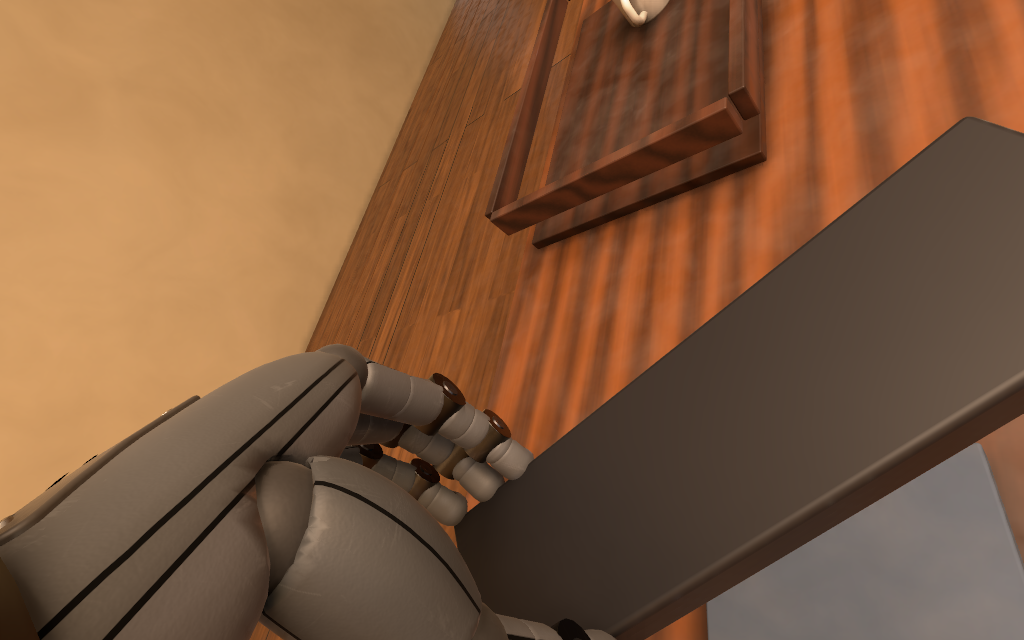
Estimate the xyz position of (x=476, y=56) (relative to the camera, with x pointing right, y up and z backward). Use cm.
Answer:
(-19.6, 145.6, -286.3)

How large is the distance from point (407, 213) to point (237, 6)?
4.677 ft

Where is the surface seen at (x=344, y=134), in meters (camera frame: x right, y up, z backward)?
(-0.950, 1.052, -2.940)

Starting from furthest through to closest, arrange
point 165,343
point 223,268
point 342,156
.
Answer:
point 342,156, point 223,268, point 165,343

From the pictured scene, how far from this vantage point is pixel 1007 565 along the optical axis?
9.90 inches

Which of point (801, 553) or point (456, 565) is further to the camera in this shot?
point (801, 553)

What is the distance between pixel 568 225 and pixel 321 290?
7.402 ft

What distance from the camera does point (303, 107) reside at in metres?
2.788

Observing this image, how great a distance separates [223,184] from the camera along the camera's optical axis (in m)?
2.412

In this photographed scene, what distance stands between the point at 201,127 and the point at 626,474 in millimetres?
2845

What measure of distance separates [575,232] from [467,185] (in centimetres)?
154.7

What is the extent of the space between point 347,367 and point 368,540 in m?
0.046

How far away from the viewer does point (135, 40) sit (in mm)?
2267

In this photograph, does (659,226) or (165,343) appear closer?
(659,226)

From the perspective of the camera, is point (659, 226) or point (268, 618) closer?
point (268, 618)

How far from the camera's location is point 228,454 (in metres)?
0.071

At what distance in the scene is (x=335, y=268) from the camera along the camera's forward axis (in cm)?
273.5

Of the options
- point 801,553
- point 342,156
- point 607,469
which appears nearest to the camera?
point 607,469

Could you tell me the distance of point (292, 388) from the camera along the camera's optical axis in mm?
91

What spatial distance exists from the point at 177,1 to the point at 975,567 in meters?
3.247

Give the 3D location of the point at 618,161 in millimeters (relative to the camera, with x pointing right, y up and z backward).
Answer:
(107, 159, -520)

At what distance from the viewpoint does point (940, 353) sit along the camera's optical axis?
101 millimetres

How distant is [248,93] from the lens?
258.5cm
